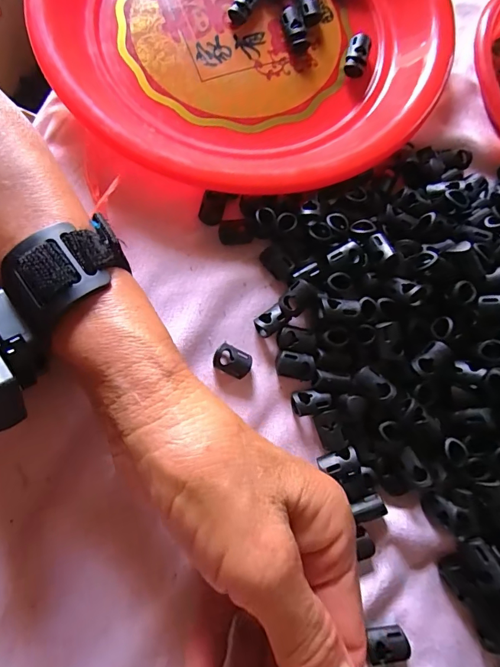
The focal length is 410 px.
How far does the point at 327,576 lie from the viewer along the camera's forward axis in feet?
0.545

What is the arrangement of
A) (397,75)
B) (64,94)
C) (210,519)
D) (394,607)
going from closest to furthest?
(210,519) → (64,94) → (394,607) → (397,75)

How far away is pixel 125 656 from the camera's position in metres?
0.203

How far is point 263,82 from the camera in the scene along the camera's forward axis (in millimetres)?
252

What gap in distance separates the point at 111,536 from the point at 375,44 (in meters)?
0.334

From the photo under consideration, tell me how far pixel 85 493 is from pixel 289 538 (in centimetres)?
11.6

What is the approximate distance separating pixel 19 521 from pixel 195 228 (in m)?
0.176

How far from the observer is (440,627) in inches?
9.07

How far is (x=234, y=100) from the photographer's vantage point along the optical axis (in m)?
0.248

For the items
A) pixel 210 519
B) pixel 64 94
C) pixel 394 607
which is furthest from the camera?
pixel 394 607

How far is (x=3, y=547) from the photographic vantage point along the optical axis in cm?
19.9

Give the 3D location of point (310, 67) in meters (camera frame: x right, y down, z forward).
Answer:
(0.039, -0.178, 0.260)

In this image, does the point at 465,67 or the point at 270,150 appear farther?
the point at 465,67

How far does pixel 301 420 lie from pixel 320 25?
0.256 metres

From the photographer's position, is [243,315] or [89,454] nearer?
[89,454]

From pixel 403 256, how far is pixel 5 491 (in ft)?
0.777

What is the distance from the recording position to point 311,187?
22.9 centimetres

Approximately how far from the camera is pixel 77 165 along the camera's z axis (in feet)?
0.748

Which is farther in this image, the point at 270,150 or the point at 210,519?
the point at 270,150

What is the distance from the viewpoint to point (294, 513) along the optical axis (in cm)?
15.9

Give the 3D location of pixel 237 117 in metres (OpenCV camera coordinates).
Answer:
(-0.009, -0.139, 0.248)

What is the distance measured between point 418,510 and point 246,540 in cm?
13.1

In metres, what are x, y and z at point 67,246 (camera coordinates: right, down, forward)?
(-0.075, -0.037, 0.158)
